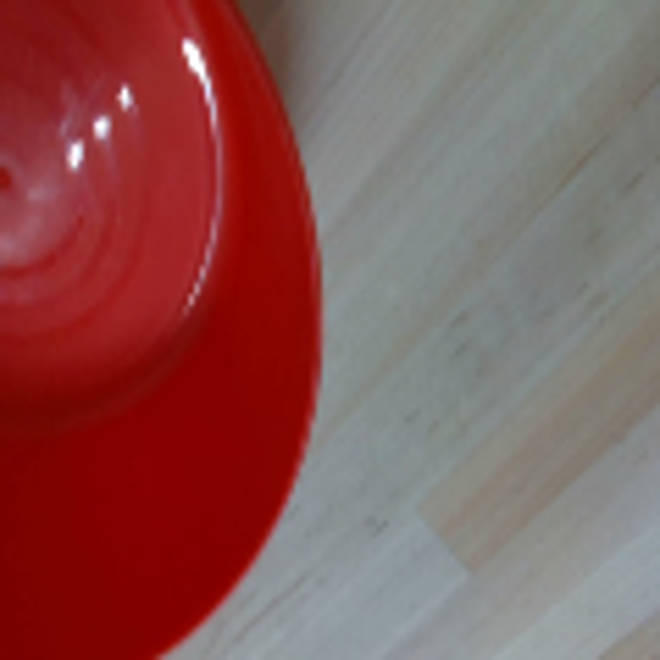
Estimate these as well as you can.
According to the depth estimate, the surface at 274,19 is thirteen centimetres from the camera.
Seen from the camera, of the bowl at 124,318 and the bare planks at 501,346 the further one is the bare planks.
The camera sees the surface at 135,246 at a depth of fifteen centimetres.
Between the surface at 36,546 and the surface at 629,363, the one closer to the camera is the surface at 36,546.
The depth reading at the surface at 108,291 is fifteen centimetres.
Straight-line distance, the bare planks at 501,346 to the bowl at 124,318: nine centimetres.
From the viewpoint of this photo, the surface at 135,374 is fifteen centimetres away.
